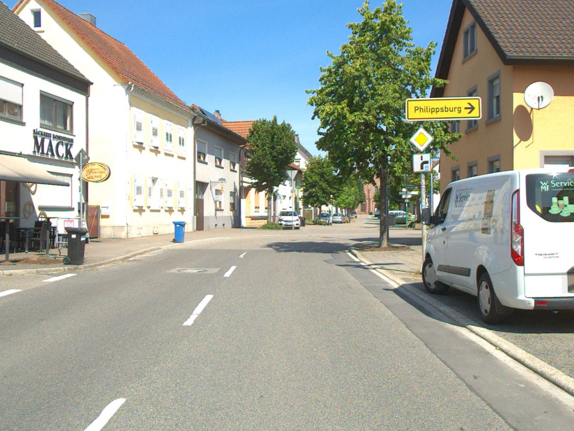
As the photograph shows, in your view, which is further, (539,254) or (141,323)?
(141,323)

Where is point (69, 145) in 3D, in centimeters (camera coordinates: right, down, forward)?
(-857, -261, 2345)

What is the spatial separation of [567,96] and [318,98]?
8345 millimetres

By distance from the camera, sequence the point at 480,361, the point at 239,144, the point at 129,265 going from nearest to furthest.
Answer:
the point at 480,361 → the point at 129,265 → the point at 239,144

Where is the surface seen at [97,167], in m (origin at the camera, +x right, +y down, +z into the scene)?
(-7.74, -1.86, 24.31)

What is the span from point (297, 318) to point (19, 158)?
1512 centimetres

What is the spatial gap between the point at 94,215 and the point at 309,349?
932 inches

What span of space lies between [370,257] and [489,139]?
6675 millimetres

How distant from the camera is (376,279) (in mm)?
13749

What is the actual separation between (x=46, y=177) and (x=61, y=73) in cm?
511

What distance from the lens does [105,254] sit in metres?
19.6

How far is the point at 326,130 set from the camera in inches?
798

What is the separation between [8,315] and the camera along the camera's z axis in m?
8.77

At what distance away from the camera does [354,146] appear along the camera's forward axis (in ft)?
66.1

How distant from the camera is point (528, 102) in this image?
19.2 m

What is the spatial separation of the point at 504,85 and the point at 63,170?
16.7 metres

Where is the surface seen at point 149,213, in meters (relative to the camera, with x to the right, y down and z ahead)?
(-7.35, -0.09, 31.80)

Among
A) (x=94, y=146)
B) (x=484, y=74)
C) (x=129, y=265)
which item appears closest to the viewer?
(x=129, y=265)

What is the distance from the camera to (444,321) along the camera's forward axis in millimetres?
8510

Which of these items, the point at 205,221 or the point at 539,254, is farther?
the point at 205,221

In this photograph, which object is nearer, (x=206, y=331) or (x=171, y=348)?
(x=171, y=348)

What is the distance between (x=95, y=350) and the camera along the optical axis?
6575 millimetres

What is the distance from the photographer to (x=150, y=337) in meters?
7.22
